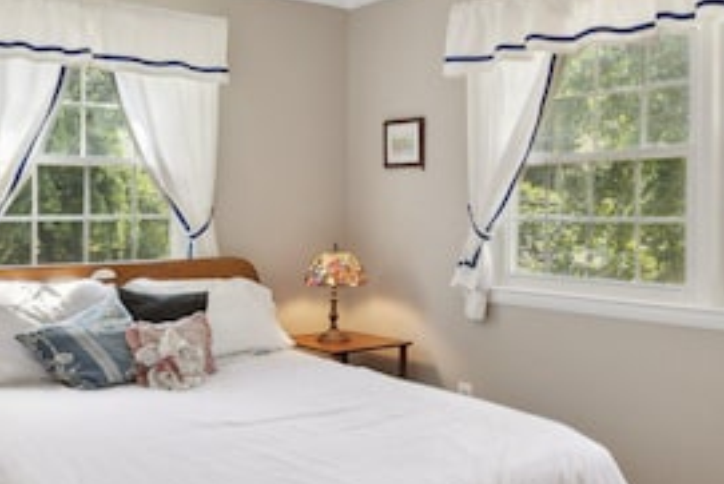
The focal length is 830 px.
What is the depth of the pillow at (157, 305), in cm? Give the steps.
Endpoints: (120, 300), (208, 305)
Physical span ≈ 35.9 cm
Span in the image = √((208 − 120)² + (305 − 300)²) = 88 px
Depth = focal length × physical span ÷ span in the image = 830 × 35.9 ÷ 88 = 338.6 cm
